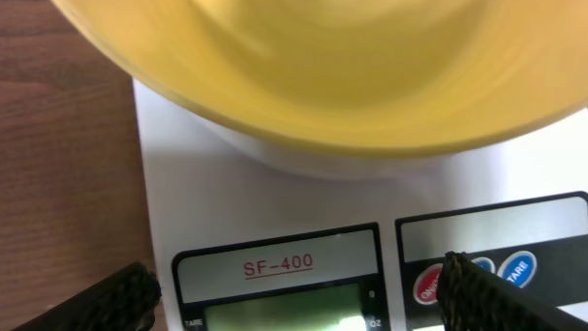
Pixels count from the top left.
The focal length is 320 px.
sensor-to-scale at (275, 203) distance: 4.0 inches
the bowl at (354, 73) or the spot at pixel (484, 95) in front: the spot at pixel (484, 95)
depth at the spot at pixel (534, 55): 2.5 inches
estimated depth of the spot at pixel (56, 288): 4.7 inches
range to the spot at pixel (285, 260): 4.0 inches
